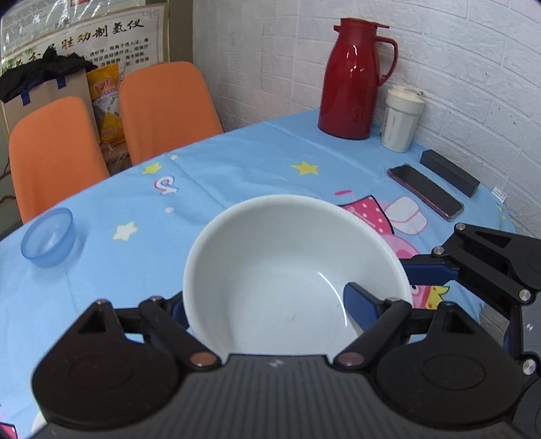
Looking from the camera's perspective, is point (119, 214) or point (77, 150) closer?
point (119, 214)

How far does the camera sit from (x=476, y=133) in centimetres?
40.5

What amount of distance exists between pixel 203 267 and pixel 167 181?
12.87 inches

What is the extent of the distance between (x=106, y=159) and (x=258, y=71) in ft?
2.35

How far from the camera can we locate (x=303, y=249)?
5.82 inches

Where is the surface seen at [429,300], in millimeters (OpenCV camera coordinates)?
(173, 87, 245)

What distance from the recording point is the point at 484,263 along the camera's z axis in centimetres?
9.7

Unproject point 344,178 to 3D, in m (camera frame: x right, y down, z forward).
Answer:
(0.112, -0.080, 0.420)

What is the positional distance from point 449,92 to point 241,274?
0.58m

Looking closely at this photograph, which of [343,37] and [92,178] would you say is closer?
[343,37]

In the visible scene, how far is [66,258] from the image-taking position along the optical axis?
0.25 metres

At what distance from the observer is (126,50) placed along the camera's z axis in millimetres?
831

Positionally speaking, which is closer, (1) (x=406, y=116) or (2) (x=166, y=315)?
(2) (x=166, y=315)

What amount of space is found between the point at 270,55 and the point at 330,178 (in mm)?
615

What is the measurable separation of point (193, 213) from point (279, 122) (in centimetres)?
37.9

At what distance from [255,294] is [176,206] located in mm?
253

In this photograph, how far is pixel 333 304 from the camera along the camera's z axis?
142 millimetres

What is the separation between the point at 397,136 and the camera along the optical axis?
499 millimetres

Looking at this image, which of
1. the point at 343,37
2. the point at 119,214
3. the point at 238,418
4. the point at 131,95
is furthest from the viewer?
the point at 131,95

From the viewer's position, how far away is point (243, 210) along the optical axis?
12.7 cm

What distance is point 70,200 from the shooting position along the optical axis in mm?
342

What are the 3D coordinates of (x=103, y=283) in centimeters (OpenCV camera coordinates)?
(-20.7, 6.8, 23.8)

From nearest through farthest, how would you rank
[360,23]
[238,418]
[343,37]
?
[238,418] → [360,23] → [343,37]
